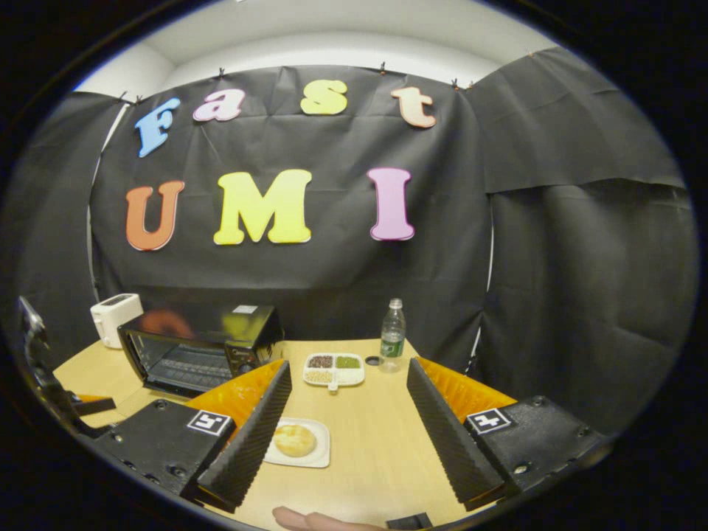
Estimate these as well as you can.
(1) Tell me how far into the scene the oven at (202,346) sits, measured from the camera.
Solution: 32.7 cm
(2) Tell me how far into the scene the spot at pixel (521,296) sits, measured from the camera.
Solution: 66.4 cm
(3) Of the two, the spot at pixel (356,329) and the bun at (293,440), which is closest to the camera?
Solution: the bun at (293,440)
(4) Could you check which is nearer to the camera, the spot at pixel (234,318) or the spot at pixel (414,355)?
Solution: the spot at pixel (234,318)
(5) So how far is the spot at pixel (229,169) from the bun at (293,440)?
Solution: 92.5 cm
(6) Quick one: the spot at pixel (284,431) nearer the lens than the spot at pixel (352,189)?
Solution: yes
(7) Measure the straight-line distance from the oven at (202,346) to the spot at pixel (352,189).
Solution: 70.7 cm
